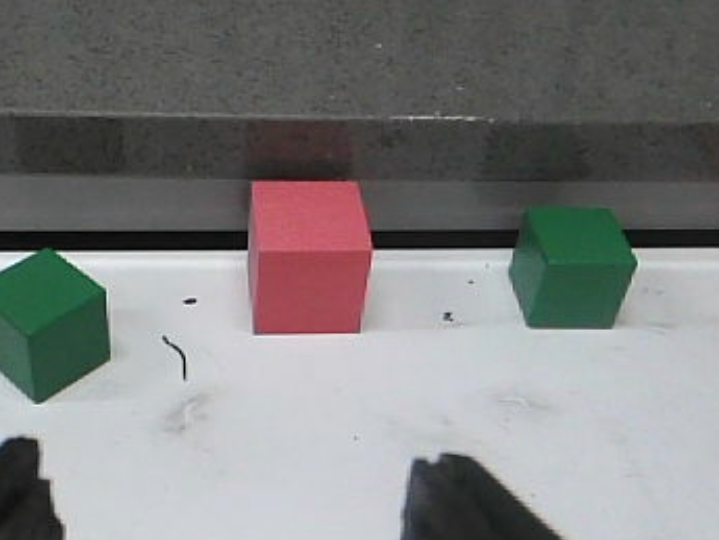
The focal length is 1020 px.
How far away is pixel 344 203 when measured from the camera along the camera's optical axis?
0.547 metres

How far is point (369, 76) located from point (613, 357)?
0.673 feet

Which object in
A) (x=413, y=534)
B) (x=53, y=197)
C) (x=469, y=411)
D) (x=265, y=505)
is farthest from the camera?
(x=53, y=197)

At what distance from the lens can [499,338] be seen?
22.50 inches

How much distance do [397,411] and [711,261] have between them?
24.1cm

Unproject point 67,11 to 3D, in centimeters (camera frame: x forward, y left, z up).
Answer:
(60.6, 17.6, 15.6)

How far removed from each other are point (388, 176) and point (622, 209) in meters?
0.145

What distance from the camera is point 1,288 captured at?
483 mm

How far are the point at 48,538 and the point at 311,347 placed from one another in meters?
0.441

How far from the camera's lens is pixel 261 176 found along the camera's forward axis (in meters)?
0.570

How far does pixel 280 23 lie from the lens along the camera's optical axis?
0.622 m

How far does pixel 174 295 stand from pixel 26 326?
0.367 ft

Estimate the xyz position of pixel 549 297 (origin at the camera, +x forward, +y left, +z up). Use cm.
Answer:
(56.6, -10.1, -1.5)

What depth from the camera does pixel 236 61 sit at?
0.582 meters

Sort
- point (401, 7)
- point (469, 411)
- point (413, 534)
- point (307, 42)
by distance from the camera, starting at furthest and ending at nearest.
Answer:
point (401, 7) > point (307, 42) > point (469, 411) > point (413, 534)

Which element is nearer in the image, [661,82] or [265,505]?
[265,505]

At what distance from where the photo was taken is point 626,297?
61.1 centimetres

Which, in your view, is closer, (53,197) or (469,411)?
(469,411)

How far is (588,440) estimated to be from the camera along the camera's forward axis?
0.524m

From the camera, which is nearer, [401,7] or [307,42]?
[307,42]

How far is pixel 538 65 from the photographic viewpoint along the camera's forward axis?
0.616 meters

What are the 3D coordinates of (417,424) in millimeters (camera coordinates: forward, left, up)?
(517, -29, -77)

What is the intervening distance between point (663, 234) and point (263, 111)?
0.262 metres
